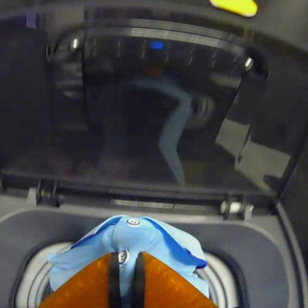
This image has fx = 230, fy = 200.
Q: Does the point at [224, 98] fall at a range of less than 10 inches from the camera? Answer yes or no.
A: Yes.
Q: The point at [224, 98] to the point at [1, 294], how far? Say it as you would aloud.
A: Thirteen inches.
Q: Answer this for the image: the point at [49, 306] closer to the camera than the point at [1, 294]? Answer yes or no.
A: Yes.
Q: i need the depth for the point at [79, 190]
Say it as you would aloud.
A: Ten inches.
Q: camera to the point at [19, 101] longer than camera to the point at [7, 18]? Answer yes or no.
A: Yes.
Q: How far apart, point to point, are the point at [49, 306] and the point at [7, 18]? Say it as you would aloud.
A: Ten inches.
